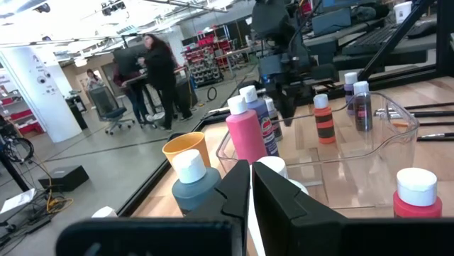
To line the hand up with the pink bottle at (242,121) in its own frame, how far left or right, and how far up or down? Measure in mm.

Go 9 mm to the right and 49 mm down.

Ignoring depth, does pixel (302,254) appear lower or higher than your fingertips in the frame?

Pixel (302,254) is lower in the frame.

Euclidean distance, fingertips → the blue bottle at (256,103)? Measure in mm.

approx 297 mm

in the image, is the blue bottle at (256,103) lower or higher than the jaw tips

In the image, the blue bottle at (256,103) appears higher than the jaw tips.

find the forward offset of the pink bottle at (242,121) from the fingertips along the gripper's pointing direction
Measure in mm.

About 231 mm, forward only.

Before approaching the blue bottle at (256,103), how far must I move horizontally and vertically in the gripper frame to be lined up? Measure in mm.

To line the gripper up with the blue bottle at (256,103) in its own frame, it should move 36 mm to the right and 37 mm down.

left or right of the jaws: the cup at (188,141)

The answer is left.

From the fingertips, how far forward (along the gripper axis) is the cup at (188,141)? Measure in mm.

That'd be 323 mm.

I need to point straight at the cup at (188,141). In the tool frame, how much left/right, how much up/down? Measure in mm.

The sideways and vertical offset from the gripper's axis to the cup at (188,141) is 92 mm to the left and 121 mm down.

